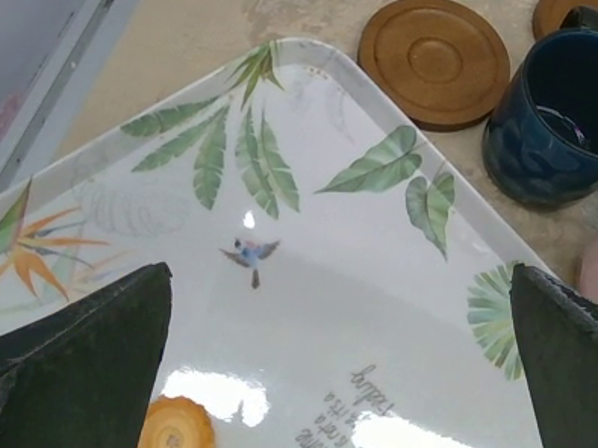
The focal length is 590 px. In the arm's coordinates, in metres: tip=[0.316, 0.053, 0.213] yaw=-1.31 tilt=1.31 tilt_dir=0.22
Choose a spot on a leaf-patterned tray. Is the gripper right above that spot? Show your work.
Leaf-patterned tray: at (342, 342)
Going straight down, the gripper lands at: (301, 381)
Gap right in the picture ~ 0.022 m
Gap up in the picture ~ 0.022 m
Picture right, in the arm's axes = (cos(yaw), sin(yaw)) = (cos(-1.31), sin(-1.31)) = (0.258, -0.966)
Picture up, in the arm's axes = (-sin(yaw), cos(yaw)) = (0.966, 0.258)
Move = gap right * picture right + gap up * picture up = 0.022 * (0.258, -0.966) + 0.022 * (0.966, 0.258) = (0.027, -0.016) m
New position = tip + move = (0.316, 0.053) + (0.027, -0.016) = (0.343, 0.037) m
Length of the move = sqrt(0.027**2 + (-0.016)**2) = 0.031 m
Lined up (within 0.02 m)? 0.031 >= 0.02, so no
